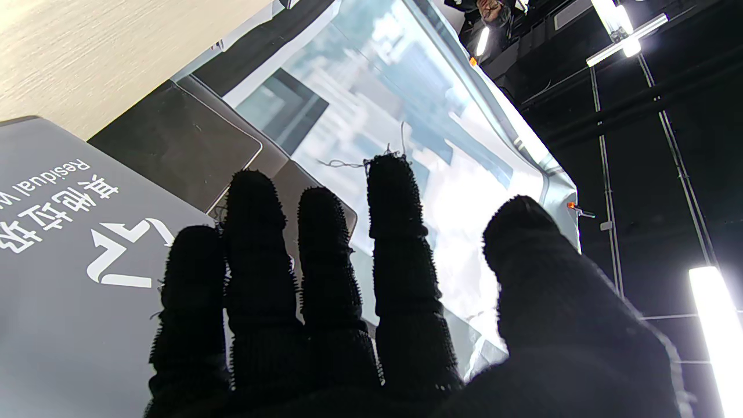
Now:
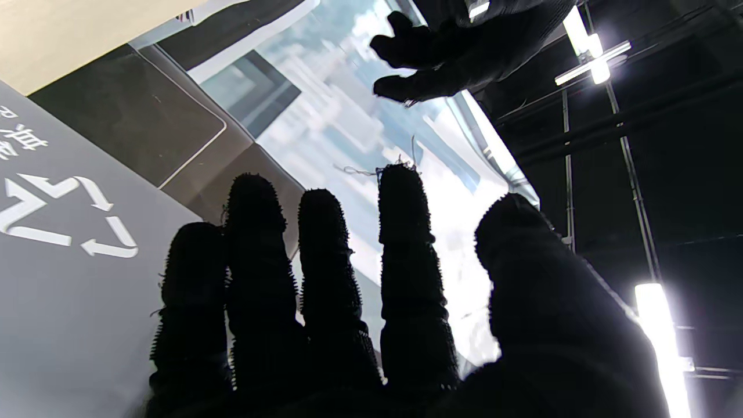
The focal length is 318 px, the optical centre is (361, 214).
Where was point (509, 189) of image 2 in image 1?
[541, 181]
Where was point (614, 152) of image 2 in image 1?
[654, 127]
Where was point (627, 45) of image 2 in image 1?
[662, 19]
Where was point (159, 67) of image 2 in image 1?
[197, 96]
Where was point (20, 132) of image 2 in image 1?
[95, 182]
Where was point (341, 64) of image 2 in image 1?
[364, 71]
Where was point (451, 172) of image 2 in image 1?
[482, 167]
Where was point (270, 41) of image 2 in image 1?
[295, 57]
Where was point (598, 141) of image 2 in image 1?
[634, 118]
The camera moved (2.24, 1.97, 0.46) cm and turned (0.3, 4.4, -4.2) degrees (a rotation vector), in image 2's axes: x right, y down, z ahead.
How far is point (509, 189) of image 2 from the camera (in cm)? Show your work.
Match in image 1: (541, 181)
Lens distortion: small
With the camera's turn undone = (541, 181) rotated by (-0.3, -4.4, 4.2) degrees = (512, 196)
Shift in y = 196 − 189 = 7 px, too small to triangulate
Estimated depth ≈ 120.7 cm
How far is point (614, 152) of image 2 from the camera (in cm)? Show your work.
Match in image 1: (654, 127)
Lens distortion: small
With the camera's turn undone = (654, 127) rotated by (-0.3, -4.4, 4.2) degrees = (616, 154)
Shift in x = 616 − 614 = 2 px, too small to triangulate
Estimated depth ≈ 259.1 cm
